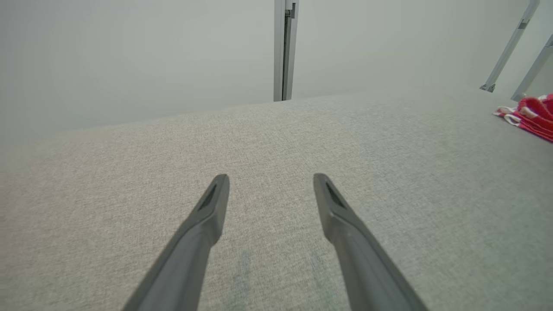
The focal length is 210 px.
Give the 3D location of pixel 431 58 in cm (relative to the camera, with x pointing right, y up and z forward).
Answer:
(57.6, 40.0, 76.9)

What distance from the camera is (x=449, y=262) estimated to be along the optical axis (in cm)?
14.2

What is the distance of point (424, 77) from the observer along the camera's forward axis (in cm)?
81.3

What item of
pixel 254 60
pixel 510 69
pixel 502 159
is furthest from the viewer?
pixel 510 69

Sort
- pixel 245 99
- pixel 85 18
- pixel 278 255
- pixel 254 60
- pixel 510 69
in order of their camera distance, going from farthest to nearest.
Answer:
pixel 510 69, pixel 245 99, pixel 254 60, pixel 85 18, pixel 278 255

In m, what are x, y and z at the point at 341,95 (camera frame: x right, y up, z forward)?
(0.124, 0.133, 0.403)

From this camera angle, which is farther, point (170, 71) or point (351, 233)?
point (170, 71)

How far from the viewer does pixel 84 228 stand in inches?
6.21

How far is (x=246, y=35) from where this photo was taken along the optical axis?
1.766 ft

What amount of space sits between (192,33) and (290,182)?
0.493m

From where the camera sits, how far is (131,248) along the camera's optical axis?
14.5 cm

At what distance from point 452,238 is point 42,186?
362mm

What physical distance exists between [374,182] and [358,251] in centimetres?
14.9

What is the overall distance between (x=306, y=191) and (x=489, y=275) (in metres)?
0.138

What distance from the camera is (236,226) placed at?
16.0 centimetres

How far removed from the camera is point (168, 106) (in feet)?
1.881

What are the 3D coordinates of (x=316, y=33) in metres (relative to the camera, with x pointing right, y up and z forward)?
(0.114, 0.377, 0.602)

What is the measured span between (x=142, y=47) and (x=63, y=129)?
291mm

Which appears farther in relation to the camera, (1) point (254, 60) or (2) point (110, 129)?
(1) point (254, 60)

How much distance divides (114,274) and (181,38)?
53.2 centimetres

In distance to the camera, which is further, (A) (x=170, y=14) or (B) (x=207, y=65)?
(B) (x=207, y=65)

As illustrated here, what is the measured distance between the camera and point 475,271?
0.453 ft

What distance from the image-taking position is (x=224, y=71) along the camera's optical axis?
571 millimetres
